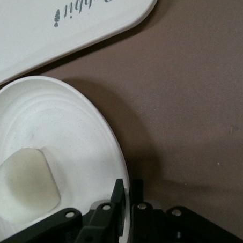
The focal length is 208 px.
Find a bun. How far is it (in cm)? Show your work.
Pixel: (23, 185)
Edges: (8, 157), (35, 219)
Apparent size = √((35 - 8)² + (219 - 157)²) = 68 px
Real size ≈ 5.7 cm
Distance from the camera = focal length · real size / apparent size = 208 · 5.7 / 68 = 17.4 cm
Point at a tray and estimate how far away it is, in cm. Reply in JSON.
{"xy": [50, 28], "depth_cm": 20.2}
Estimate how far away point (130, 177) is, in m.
0.167
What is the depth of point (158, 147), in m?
0.158
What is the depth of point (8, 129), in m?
0.210
